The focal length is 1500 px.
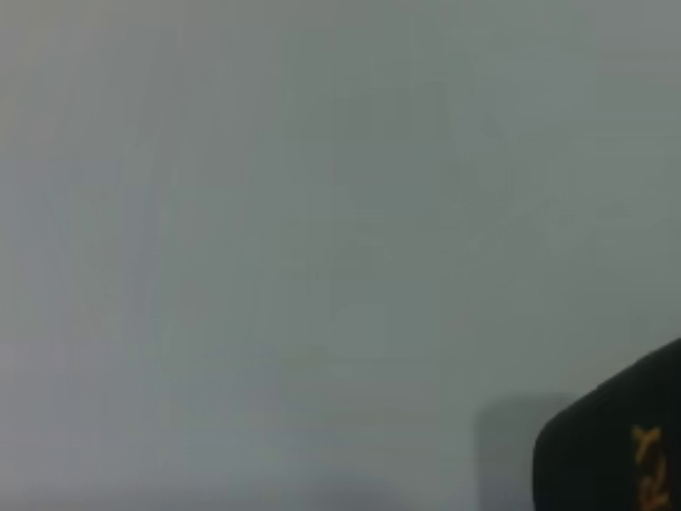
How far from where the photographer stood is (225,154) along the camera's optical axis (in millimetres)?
280

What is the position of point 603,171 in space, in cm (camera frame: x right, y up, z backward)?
(4.7, 1.5, -27.0)

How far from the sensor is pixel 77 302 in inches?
10.82

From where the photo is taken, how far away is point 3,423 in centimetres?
27.0

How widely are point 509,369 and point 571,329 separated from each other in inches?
0.51

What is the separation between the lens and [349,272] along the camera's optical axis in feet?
0.886

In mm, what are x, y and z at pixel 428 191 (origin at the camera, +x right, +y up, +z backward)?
(16, 12, -273)

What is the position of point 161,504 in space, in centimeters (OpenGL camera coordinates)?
(-3.1, -4.3, -26.2)

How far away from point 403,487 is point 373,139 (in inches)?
2.55

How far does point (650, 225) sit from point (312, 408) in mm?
68

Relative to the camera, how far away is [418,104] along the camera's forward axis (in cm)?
27.8

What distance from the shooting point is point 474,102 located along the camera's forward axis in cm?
27.7

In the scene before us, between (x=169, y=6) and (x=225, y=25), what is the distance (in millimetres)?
12

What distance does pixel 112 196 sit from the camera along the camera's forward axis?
0.280 meters

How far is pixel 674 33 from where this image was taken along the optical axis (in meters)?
0.276

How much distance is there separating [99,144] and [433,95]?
6.3 centimetres

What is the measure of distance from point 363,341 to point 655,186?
2.33 inches

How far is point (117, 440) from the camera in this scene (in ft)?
0.874
